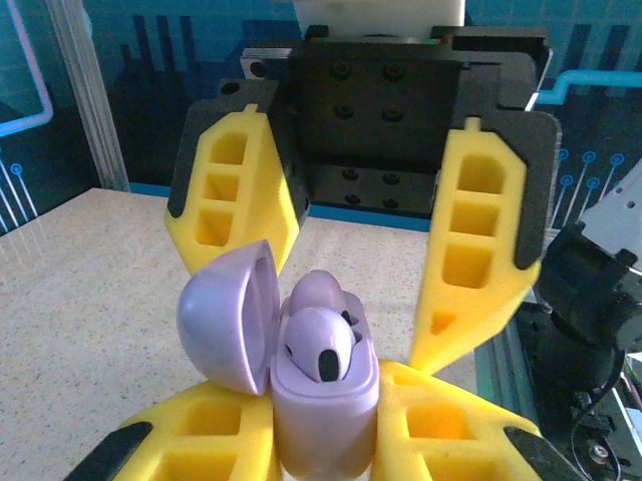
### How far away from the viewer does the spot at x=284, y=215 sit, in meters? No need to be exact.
0.13

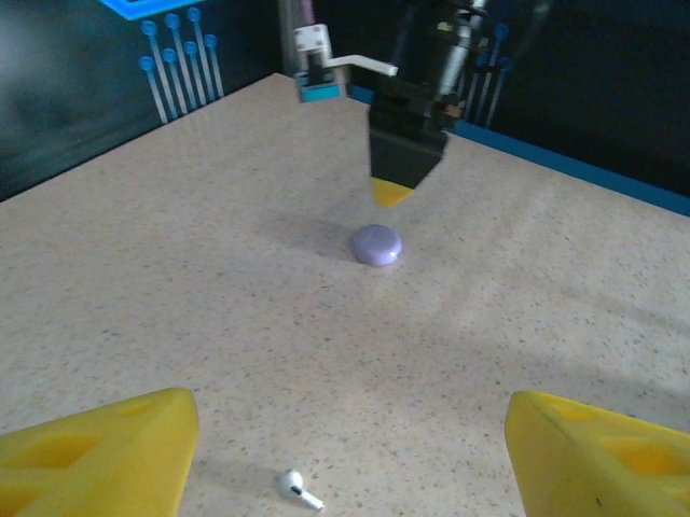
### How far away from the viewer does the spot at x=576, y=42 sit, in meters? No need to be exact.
0.51

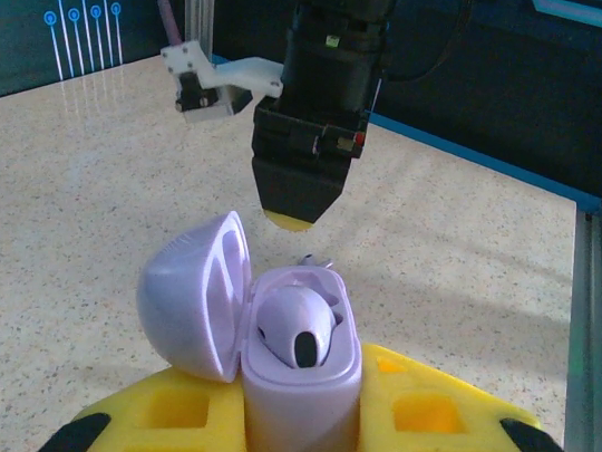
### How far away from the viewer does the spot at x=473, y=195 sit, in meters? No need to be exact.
0.55

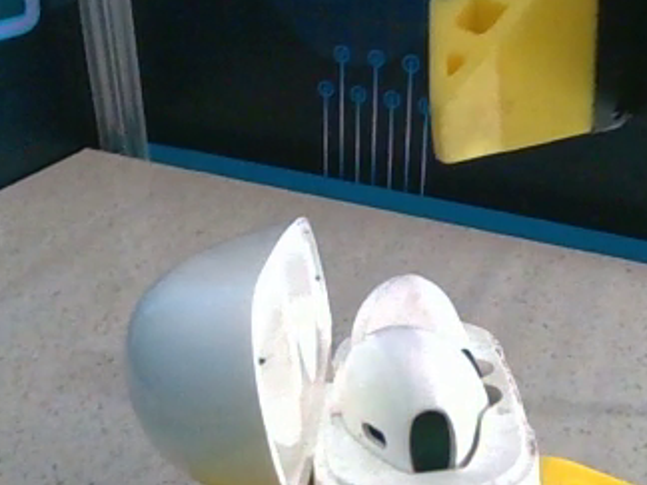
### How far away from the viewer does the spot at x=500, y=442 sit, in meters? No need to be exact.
0.07

